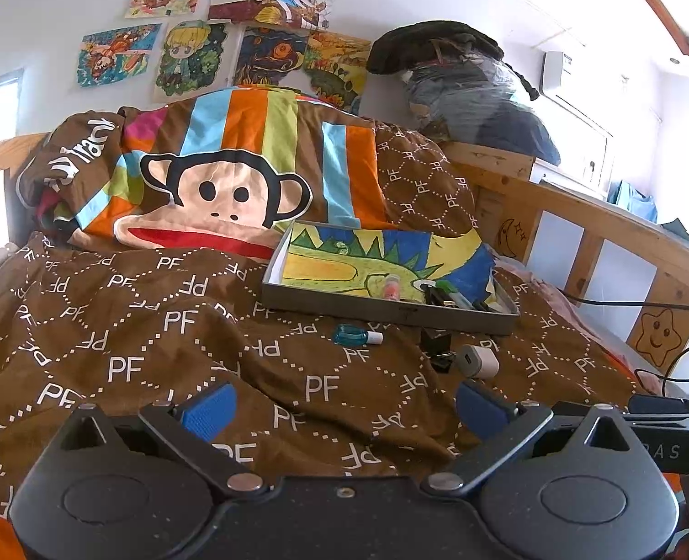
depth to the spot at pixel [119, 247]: 450 millimetres
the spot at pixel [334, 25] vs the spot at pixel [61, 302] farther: the spot at pixel [334, 25]
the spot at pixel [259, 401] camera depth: 270 millimetres
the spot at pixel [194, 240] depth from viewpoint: 515 millimetres
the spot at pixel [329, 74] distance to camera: 1224 millimetres
